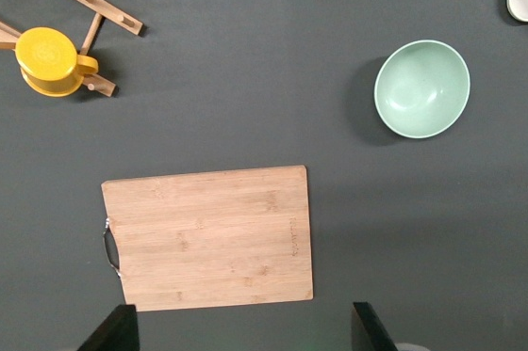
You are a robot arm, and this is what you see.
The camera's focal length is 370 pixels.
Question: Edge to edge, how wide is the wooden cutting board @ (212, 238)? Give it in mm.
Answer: 325

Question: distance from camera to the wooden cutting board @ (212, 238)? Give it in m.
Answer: 0.612

